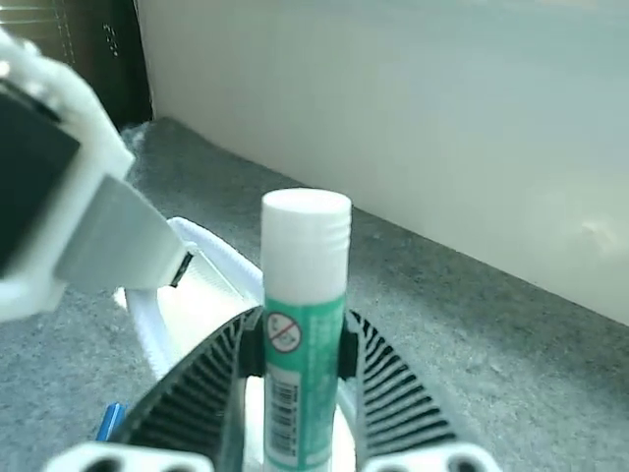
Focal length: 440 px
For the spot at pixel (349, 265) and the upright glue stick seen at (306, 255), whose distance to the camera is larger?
spot at pixel (349, 265)
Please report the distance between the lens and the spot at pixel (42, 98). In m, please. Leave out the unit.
0.084
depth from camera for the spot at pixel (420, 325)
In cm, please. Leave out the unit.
38.1
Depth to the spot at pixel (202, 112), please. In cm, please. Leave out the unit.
62.8
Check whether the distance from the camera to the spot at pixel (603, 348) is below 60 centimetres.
yes
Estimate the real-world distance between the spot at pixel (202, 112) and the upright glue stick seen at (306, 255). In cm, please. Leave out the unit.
57.8
